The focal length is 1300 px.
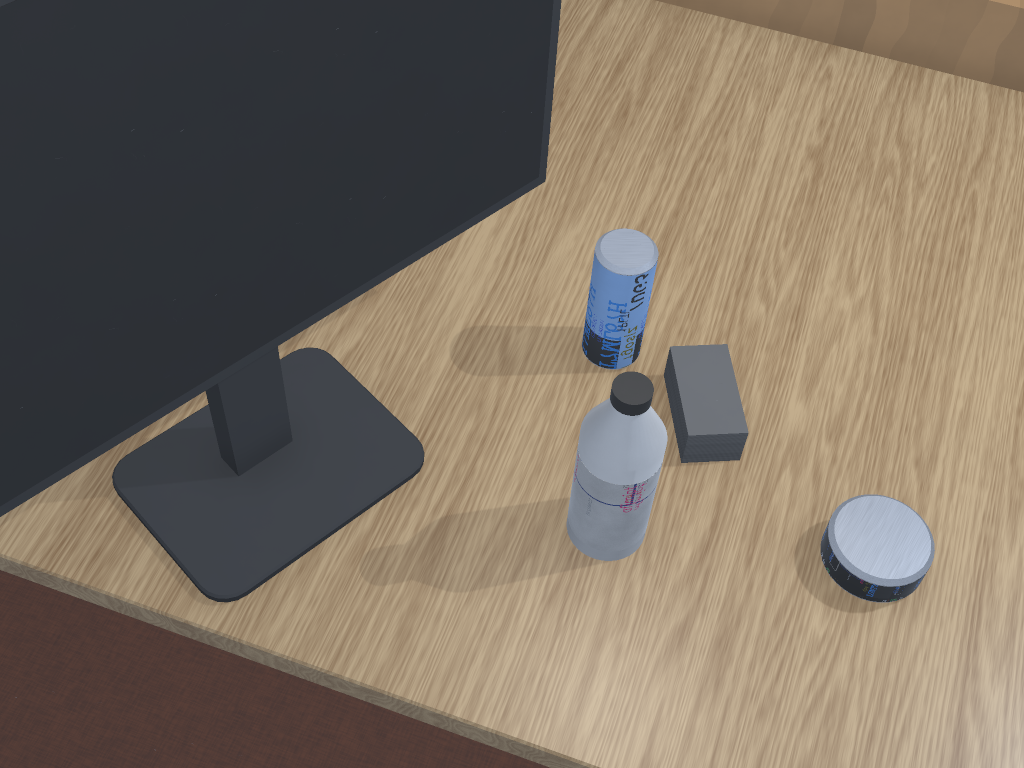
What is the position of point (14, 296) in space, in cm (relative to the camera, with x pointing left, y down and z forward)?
(29.2, -5.1, 76.1)

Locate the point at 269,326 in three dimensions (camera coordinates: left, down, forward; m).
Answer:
(0.179, -0.042, 0.954)

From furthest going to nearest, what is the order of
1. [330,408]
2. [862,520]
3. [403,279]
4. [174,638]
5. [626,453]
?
[174,638] → [403,279] → [330,408] → [862,520] → [626,453]

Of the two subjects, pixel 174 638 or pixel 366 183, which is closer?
pixel 366 183

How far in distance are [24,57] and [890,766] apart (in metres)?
0.752

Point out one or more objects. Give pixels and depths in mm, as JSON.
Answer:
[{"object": "monitor", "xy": [238, 242], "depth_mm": 871}, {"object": "block", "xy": [705, 403], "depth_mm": 1100}]

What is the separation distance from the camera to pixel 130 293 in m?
0.829

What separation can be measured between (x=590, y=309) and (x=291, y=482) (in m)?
0.295

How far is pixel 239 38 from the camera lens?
75.8cm

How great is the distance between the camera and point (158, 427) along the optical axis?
3.640 ft

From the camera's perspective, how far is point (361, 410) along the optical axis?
1118 millimetres

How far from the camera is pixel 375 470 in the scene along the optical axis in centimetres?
108.1

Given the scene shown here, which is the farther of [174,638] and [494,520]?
[174,638]

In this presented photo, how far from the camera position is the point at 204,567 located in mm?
1018

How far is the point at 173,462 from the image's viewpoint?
107.7 cm

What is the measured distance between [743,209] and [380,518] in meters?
0.504

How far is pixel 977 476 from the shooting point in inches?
43.94

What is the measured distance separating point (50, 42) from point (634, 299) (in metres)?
0.553
